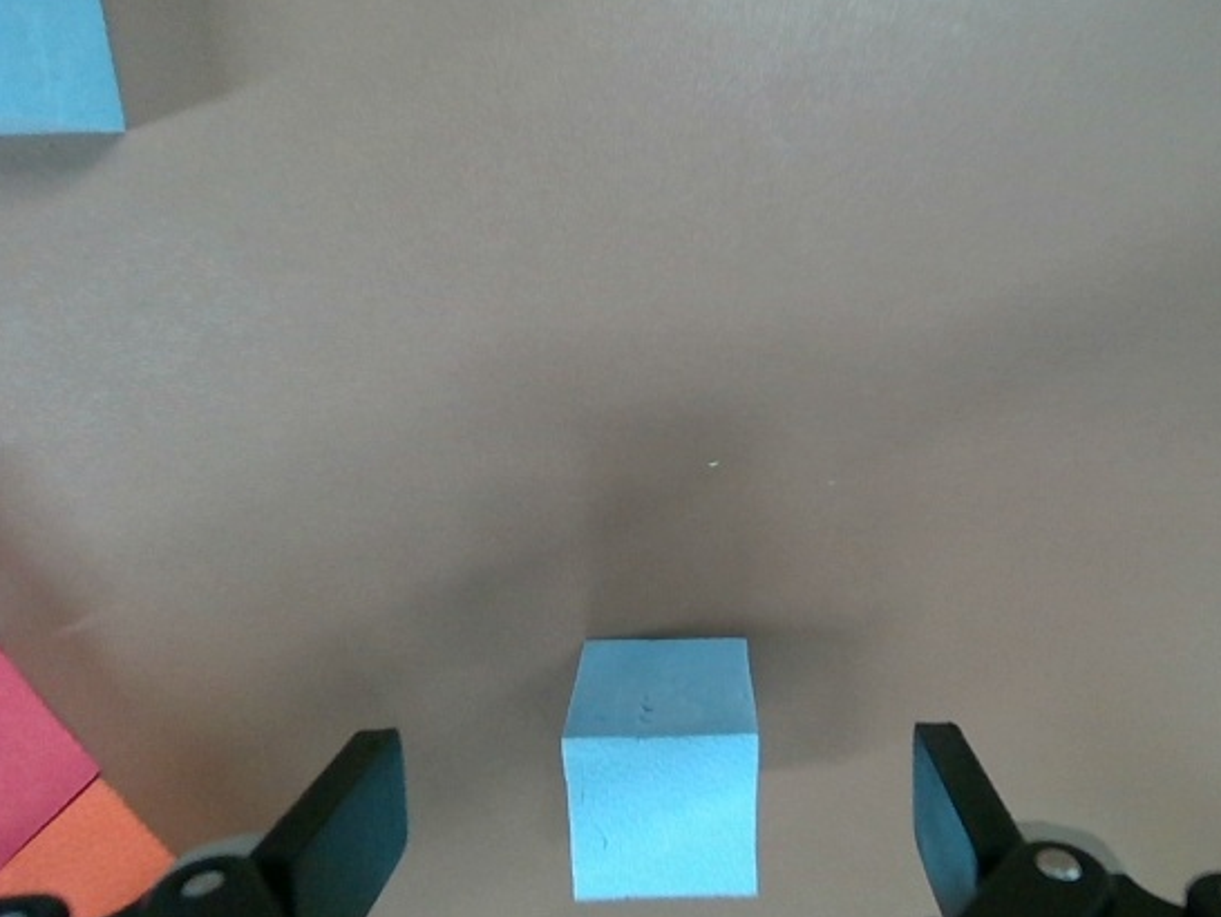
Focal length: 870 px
grip width for the light blue block (metres): 0.06
lens-to-light blue block distance (metres): 0.26
